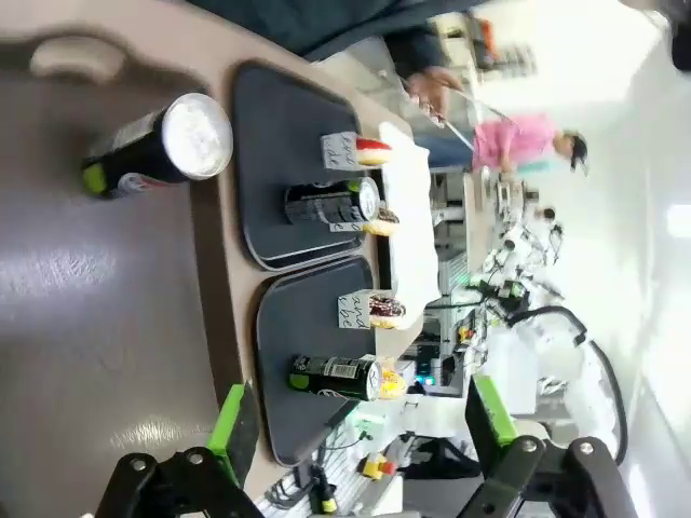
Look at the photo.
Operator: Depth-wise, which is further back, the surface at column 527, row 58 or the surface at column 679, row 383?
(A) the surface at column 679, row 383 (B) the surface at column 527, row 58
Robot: (B)
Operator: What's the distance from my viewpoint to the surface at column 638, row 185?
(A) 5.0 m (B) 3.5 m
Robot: (B)
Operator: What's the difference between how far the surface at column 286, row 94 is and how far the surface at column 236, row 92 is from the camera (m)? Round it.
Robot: 0.1 m
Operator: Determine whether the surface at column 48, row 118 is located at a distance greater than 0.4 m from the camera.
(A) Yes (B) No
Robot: (B)
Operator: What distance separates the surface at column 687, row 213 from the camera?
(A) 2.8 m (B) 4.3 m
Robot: (A)
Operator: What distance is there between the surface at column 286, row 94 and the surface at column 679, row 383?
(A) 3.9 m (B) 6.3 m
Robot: (A)
